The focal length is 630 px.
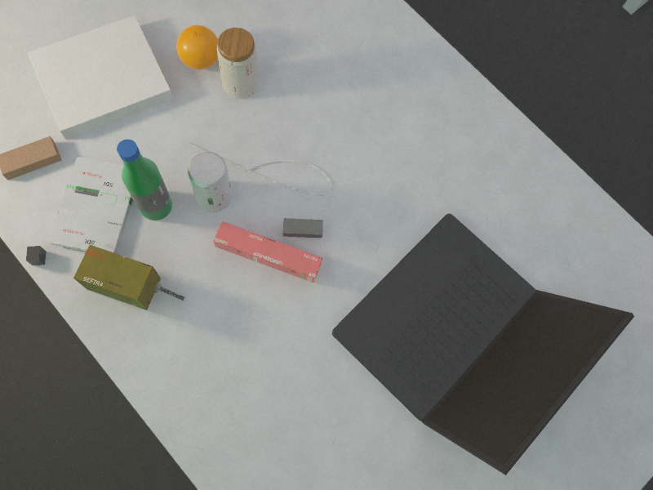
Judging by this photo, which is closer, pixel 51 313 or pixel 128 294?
pixel 128 294

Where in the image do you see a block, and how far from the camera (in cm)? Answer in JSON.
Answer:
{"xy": [36, 256], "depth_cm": 109.0}

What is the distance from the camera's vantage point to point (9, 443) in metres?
1.639

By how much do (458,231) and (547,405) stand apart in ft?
1.202

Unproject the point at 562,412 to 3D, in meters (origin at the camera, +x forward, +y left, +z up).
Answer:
(1.098, -0.411, -0.292)

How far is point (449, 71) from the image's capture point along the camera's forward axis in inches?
51.18

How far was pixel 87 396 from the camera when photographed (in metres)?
1.688

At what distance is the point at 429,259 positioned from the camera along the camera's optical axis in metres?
1.157

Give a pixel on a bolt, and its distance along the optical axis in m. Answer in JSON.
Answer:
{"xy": [167, 291], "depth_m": 1.104}

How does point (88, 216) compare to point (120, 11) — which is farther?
point (120, 11)

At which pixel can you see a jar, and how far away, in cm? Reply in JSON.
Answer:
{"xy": [237, 62], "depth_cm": 113.3}

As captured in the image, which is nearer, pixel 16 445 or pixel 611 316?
pixel 611 316

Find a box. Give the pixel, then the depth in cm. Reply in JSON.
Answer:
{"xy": [268, 251], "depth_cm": 111.3}

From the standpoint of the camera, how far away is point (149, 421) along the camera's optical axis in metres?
1.047

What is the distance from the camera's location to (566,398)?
93.2 cm

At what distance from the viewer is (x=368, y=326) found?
1.110 metres

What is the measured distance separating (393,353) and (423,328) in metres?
0.069

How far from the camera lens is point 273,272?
3.743 ft

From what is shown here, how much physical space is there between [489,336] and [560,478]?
0.858 ft

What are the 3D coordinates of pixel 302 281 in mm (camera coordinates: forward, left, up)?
(1139, 43, -66)

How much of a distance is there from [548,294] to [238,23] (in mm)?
812
